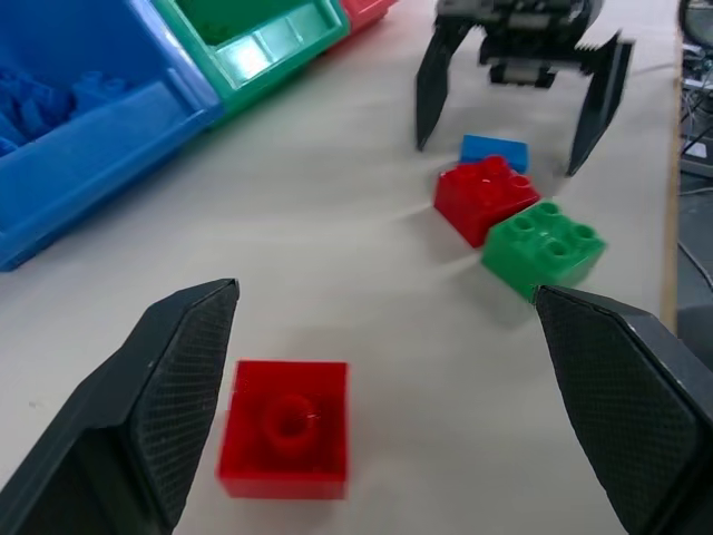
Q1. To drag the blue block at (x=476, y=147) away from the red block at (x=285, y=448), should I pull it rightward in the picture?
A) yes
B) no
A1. A

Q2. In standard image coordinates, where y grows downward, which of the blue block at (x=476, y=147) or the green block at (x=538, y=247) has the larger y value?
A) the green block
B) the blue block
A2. A

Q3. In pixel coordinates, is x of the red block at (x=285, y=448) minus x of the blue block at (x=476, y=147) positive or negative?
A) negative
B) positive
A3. A

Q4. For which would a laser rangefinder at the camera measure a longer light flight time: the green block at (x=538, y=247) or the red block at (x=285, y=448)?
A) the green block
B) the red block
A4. A

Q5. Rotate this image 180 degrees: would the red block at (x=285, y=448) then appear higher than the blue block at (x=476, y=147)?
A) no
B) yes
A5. B

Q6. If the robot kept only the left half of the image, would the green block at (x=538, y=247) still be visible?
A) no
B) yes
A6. A

